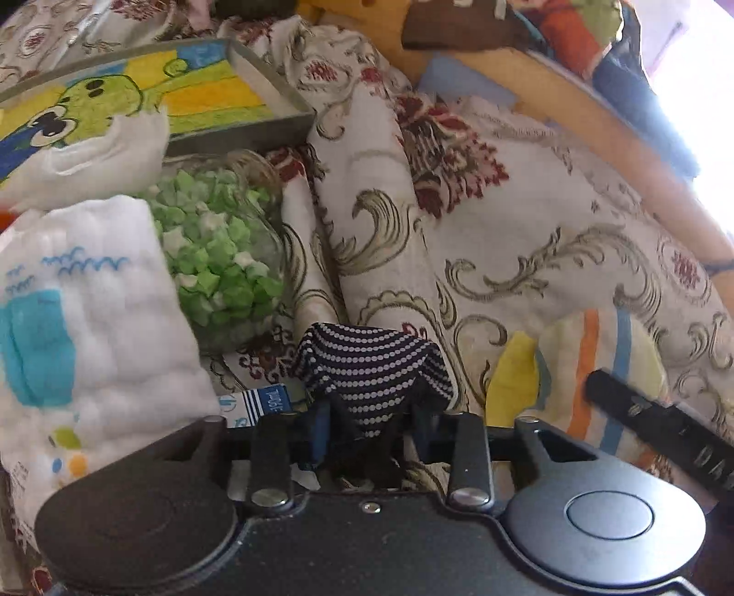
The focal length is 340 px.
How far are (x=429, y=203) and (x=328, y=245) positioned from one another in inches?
4.01

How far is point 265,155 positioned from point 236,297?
0.167 meters

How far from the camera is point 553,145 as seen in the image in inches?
10.24

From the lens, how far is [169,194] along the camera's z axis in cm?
15.3

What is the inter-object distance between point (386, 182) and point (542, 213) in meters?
0.128

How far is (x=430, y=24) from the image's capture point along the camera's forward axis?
32.0 centimetres

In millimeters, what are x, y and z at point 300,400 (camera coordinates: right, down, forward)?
(-32, 38, 151)

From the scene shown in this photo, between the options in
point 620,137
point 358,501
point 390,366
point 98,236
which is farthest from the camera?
point 620,137

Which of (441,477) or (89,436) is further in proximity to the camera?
(441,477)

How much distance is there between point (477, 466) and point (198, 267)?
0.459 feet

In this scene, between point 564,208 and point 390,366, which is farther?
point 564,208

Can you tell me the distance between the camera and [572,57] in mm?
267

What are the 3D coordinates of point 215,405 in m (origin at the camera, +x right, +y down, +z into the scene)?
(-0.051, 0.029, 0.101)

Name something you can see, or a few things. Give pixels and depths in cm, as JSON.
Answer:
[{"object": "white cloth", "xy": [87, 316], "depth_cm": 7.7}, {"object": "dotted sock", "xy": [369, 366], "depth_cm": 13.1}, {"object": "tray", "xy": [275, 123], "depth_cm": 24.4}]

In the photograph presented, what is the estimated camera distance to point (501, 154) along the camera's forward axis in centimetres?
24.9

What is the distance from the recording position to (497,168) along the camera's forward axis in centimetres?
24.8

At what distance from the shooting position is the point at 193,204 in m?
0.156

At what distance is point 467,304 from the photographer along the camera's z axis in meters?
0.238
